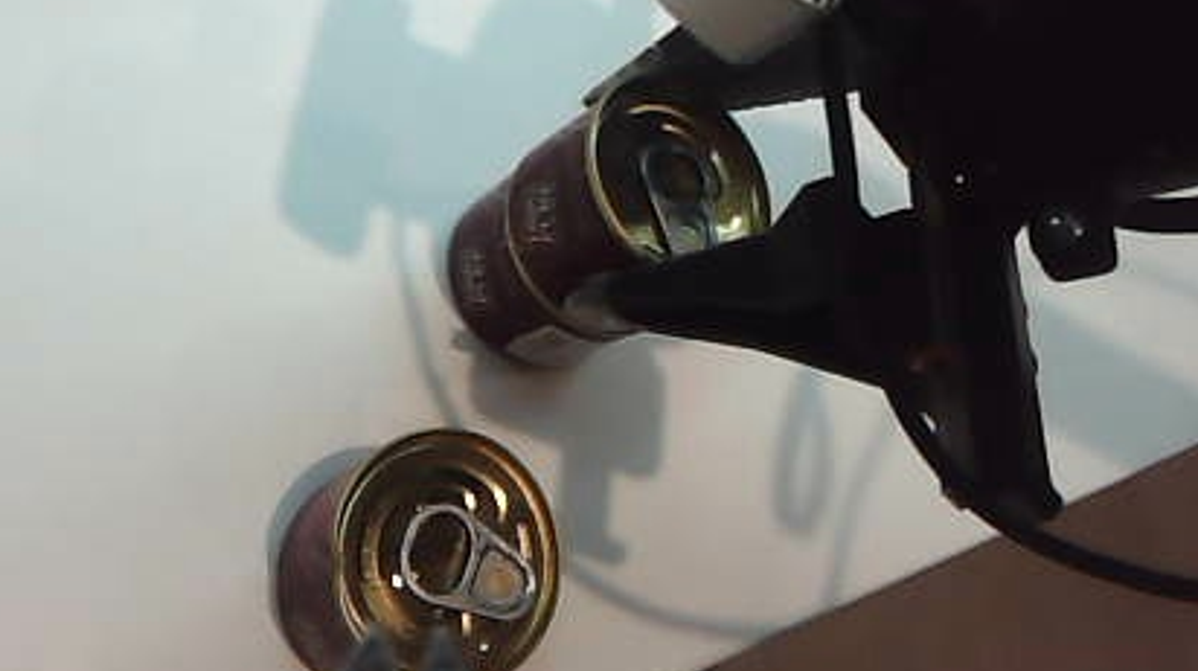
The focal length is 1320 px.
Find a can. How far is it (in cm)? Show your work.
Pixel: (423, 541)
Edge pixels: (277, 559), (556, 559)
Apparent span = 556 - 277 = 279 px
Actual span: about 6.2 cm
Distance = focal length * actual span / apparent span = 1320 * 6.2 / 279 = 29.3 cm
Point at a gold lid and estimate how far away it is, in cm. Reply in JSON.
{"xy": [678, 187], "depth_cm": 29.9}
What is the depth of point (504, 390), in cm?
34.5
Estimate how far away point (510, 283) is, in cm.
31.9
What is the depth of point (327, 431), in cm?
31.7
